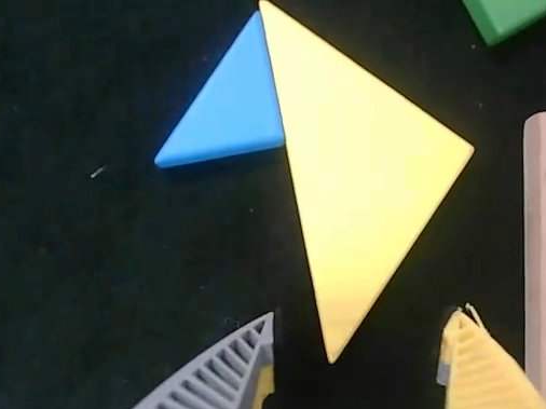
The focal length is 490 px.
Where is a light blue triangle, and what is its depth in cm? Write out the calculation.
Pixel: (230, 107)
Edges: (204, 85), (283, 140)
Span in pixels = √((283 - 204)² + (140 - 85)²) = 96 px
Actual span ≈ 2.5 cm
Distance from the camera = focal length × actual span / span in pixels = 490 × 2.5 / 96 = 12.8 cm
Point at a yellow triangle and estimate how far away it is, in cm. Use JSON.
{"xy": [362, 195], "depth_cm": 13.2}
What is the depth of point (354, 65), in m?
0.13
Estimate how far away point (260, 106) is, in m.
0.13
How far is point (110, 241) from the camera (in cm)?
13.1
